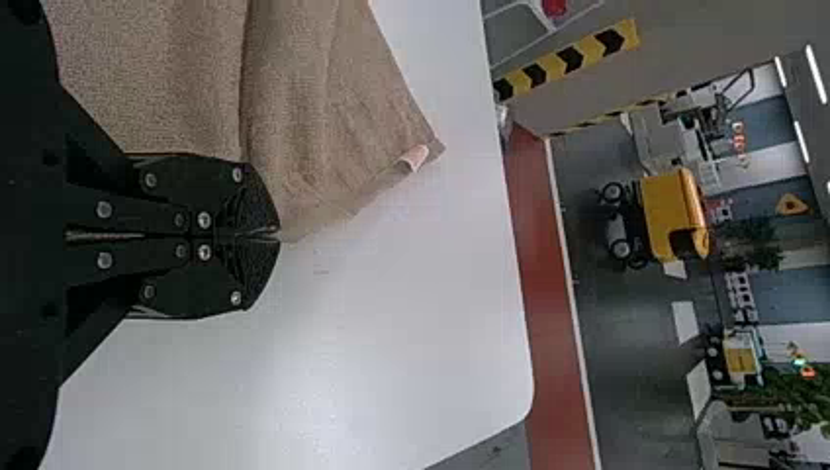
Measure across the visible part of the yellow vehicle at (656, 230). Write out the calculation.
Physical size ≈ 72.2 cm
Endpoints: (646, 178), (663, 260)
Size in pixels = √((663 − 646)² + (260 − 178)²) = 84 px
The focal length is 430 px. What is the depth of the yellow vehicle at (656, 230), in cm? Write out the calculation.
Depth = focal length × physical size / size in pixels = 430 × 72.2 / 84 = 369.6 cm
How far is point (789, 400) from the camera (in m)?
6.544
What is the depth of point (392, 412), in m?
0.285
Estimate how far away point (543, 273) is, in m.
2.584
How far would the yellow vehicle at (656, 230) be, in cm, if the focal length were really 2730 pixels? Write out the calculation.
Depth = focal length × physical size / size in pixels = 2730 × 72.2 / 84 = 2346.5 cm
